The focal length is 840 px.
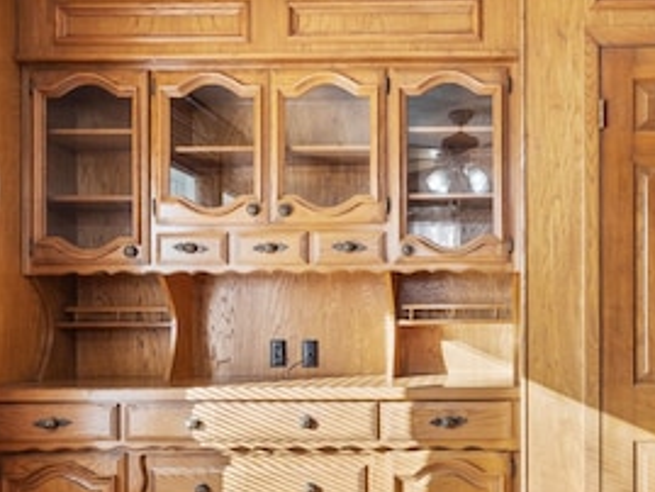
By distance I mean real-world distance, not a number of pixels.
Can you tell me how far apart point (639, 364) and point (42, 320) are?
2407 mm

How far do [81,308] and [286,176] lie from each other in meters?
1.08

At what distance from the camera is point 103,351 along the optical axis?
382cm

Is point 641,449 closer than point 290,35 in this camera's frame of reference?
Yes

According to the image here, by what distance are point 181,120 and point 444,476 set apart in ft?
5.63

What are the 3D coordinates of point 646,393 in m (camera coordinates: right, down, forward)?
(1.08, 0.50, 2.71)

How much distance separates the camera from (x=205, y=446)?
3202mm

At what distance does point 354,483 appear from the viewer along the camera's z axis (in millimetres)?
3099

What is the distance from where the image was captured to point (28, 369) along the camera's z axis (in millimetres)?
3638

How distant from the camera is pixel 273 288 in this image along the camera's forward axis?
12.2 ft

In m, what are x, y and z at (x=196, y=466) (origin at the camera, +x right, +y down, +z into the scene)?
(-0.47, 0.82, 3.22)

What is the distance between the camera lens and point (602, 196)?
2.80 m

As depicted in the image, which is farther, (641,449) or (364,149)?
(364,149)

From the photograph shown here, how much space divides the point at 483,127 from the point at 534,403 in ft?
3.62

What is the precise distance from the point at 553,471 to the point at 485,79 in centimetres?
150

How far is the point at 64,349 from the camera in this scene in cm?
380

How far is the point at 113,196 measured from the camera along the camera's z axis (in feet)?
11.7

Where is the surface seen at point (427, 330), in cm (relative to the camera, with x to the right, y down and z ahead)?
(43, 36, 358)

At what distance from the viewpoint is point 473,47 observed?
3246mm

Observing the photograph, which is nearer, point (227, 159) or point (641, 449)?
point (641, 449)

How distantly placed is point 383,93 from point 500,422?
1336 millimetres
